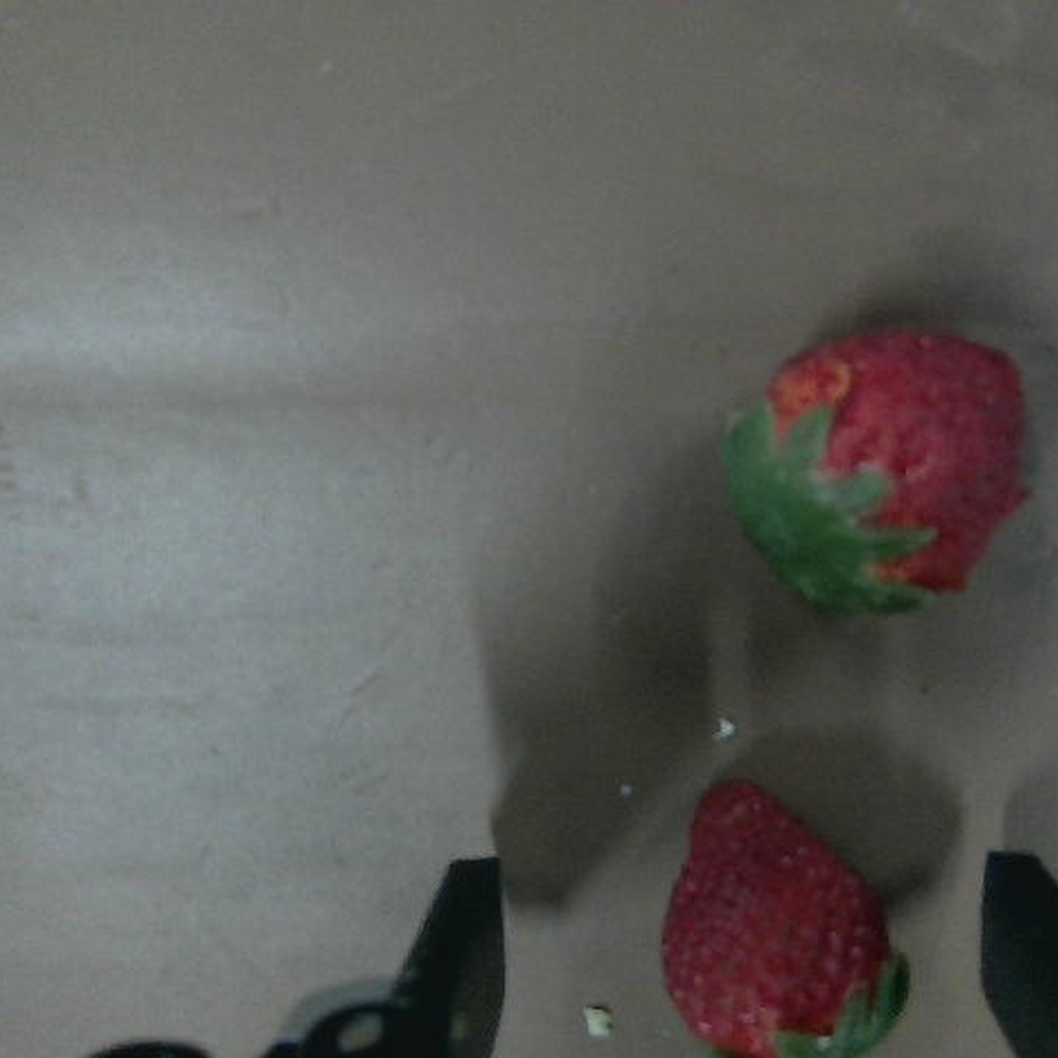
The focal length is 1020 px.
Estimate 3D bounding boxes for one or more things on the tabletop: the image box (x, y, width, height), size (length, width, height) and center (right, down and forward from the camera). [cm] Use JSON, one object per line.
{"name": "red strawberry", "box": [723, 331, 302, 280], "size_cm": [3.3, 2.8, 2.9], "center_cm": [3.9, -1.0, 11.4]}

